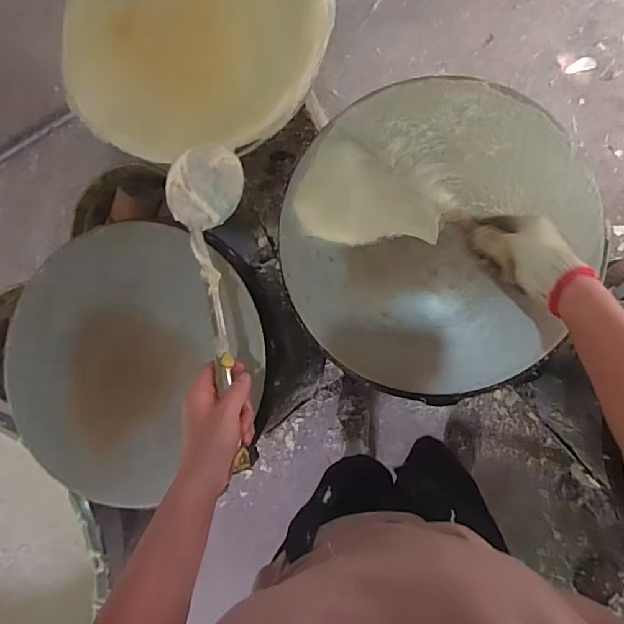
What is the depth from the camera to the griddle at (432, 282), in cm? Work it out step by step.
Edges: (279, 243), (609, 243)
True size across the line of sight ≈ 41.3 cm
Size in the image = 609 − 279 = 330 px
Focal length ≈ 480 px
Distance = focal length × true size ÷ size in the image = 480 × 41.3 ÷ 330 = 60.1 cm
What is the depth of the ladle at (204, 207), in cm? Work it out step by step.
Edges: (227, 148), (233, 473)
True size across the line of sight ≈ 34.5 cm
Size in the image = √((233 − 227)² + (473 − 148)²) = 325 px
Distance = focal length × true size ÷ size in the image = 480 × 34.5 ÷ 325 = 51.0 cm
